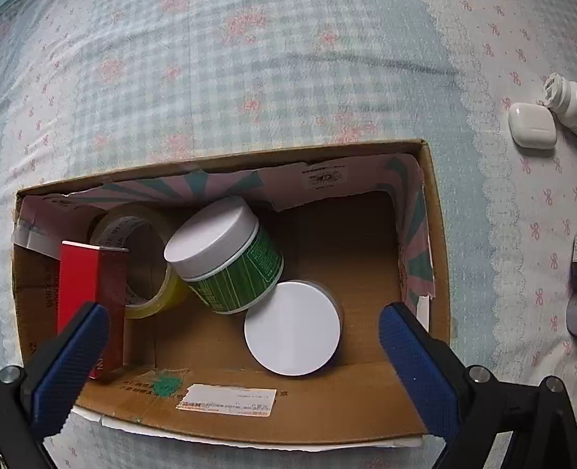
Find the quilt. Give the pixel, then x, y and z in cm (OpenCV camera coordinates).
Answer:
(242, 41), at (-4.1, -19.3, 27.6)

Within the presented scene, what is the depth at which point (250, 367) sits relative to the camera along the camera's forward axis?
0.828 feet

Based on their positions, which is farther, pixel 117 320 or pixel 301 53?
pixel 301 53

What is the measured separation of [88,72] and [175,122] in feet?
0.555

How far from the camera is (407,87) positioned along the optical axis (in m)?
0.254

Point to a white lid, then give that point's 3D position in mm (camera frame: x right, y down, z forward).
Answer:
[214, 236], at (-45, 1, 192)

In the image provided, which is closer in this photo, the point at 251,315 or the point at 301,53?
the point at 251,315

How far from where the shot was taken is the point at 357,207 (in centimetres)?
25.1

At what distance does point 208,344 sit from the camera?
262 millimetres

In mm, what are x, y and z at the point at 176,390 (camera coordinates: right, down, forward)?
(-80, 119, 209)

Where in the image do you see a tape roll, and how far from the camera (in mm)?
(137, 234), 275 mm

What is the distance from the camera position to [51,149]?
306 millimetres

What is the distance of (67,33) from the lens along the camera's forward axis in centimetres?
32.0

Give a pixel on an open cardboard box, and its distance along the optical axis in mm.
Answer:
(242,423), 173 mm

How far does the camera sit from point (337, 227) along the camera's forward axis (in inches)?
9.94

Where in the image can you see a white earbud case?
(531,130)

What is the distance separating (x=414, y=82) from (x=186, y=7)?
267mm

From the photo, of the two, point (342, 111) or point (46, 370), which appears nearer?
point (46, 370)

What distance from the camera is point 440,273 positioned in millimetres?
153

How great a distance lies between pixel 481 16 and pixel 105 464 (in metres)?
0.676

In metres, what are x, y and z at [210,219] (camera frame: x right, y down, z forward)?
(-0.052, -0.010, 0.209)

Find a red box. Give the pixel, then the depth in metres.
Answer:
(78, 287), 0.197 metres

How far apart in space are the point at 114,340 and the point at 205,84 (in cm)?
25.0
